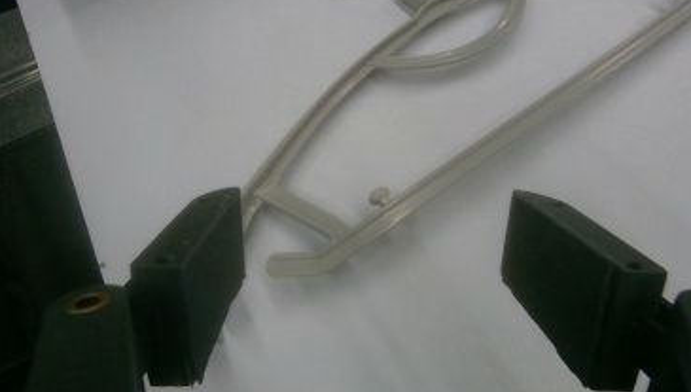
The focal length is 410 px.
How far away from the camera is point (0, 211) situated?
306 mm

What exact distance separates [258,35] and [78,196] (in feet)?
0.48

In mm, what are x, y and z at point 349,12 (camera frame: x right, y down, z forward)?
(2, -123, 272)

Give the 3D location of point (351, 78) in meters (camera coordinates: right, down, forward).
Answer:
(0.003, -0.069, 0.239)

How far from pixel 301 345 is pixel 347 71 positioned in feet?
0.49

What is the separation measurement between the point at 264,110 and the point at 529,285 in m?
0.19

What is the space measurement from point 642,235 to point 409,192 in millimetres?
110

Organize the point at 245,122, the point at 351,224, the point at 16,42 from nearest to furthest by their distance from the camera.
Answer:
the point at 351,224
the point at 245,122
the point at 16,42

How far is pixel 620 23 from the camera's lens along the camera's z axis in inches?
9.92

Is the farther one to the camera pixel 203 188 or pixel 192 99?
pixel 192 99

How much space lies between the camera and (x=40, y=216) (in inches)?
11.92

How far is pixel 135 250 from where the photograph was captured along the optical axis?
20.6cm

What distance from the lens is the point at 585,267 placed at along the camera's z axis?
2.94 inches

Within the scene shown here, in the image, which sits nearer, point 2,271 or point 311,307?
point 311,307

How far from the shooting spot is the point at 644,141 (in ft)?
0.70

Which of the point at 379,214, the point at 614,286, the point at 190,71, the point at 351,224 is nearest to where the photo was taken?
the point at 614,286

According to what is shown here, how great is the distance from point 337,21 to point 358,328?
0.637ft

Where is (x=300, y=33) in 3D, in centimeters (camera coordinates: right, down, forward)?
(-3.0, -10.7, 26.7)

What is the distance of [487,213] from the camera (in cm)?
20.2

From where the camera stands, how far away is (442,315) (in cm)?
18.2

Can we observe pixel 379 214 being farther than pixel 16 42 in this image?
No

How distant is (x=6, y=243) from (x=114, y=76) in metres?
0.15

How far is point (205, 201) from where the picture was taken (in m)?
0.09
